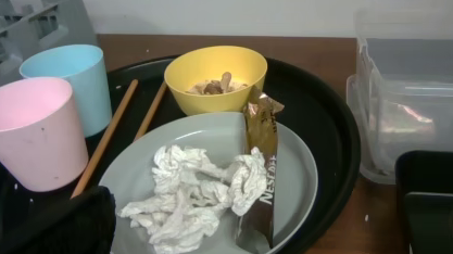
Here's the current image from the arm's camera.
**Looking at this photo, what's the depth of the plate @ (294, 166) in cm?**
about 32.6 centimetres

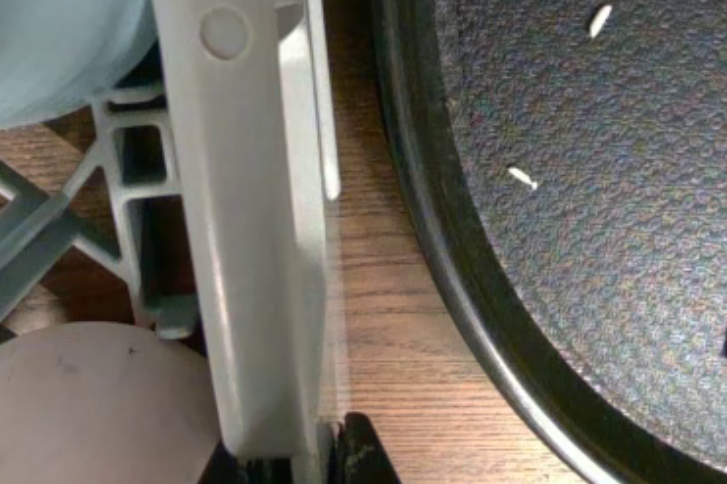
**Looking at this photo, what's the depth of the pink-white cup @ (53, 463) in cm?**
about 12.3 centimetres

